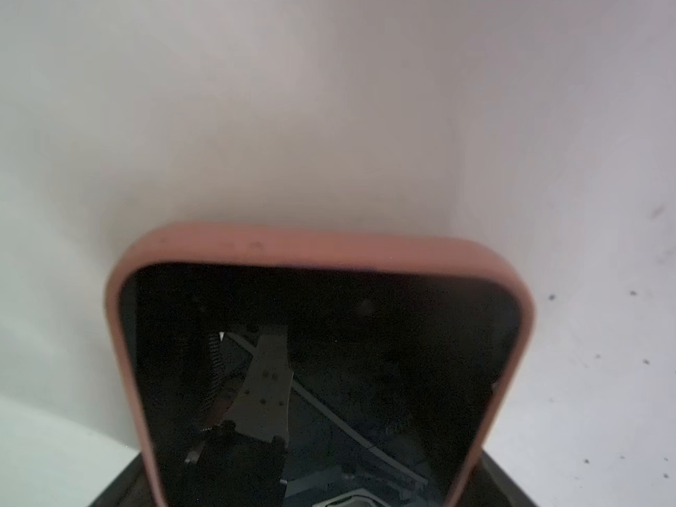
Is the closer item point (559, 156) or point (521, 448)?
point (559, 156)

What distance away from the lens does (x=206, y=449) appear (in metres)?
0.079

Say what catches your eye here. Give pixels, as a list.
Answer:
- held pink-cased phone [320, 364]

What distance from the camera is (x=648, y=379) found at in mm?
119

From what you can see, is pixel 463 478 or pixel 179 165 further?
pixel 463 478

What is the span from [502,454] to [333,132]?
0.118 m

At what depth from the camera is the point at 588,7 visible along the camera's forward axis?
0.065 metres

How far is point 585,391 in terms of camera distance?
0.382ft

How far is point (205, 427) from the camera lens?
7.8 centimetres

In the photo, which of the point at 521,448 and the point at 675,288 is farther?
the point at 521,448

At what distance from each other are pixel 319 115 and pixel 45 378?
0.083 metres

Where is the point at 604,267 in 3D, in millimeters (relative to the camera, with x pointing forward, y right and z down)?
(93, 66, 3)

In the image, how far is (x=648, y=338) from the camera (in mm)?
110

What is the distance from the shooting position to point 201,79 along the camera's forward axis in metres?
0.057

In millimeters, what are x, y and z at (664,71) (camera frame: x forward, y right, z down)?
(73, 62, -32)

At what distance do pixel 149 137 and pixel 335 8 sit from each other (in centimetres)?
3.7

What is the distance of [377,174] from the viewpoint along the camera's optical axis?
0.231 ft

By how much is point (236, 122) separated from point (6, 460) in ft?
0.338
